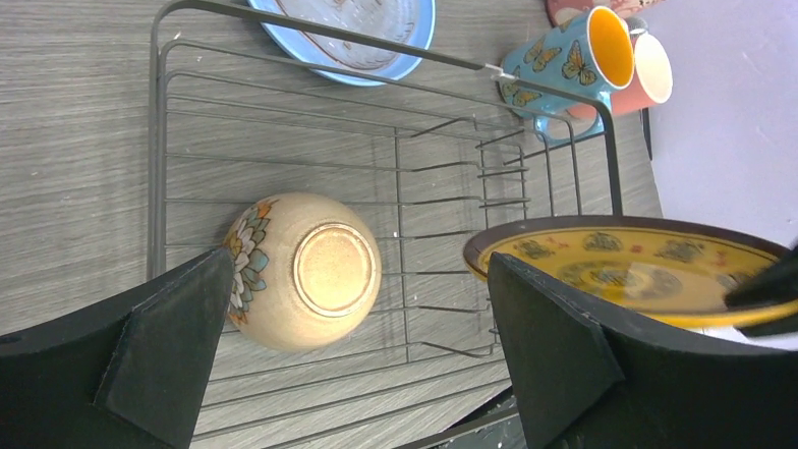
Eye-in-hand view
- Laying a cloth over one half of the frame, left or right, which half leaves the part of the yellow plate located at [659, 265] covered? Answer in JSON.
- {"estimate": "right"}
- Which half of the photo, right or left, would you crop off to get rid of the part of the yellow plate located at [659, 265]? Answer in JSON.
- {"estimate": "right"}
